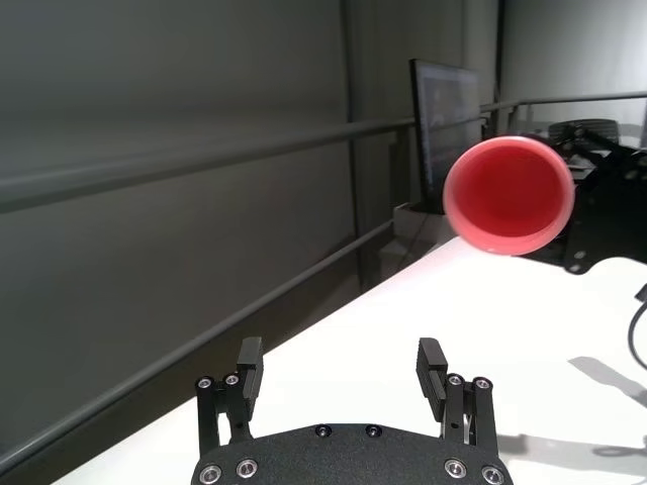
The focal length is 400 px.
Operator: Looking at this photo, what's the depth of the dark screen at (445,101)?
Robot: The distance from the camera to the dark screen at (445,101) is 1.217 m.
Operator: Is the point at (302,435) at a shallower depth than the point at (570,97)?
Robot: Yep
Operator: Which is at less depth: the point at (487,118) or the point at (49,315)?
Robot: Between the point at (49,315) and the point at (487,118), the nearer to the camera turns out to be the point at (49,315).
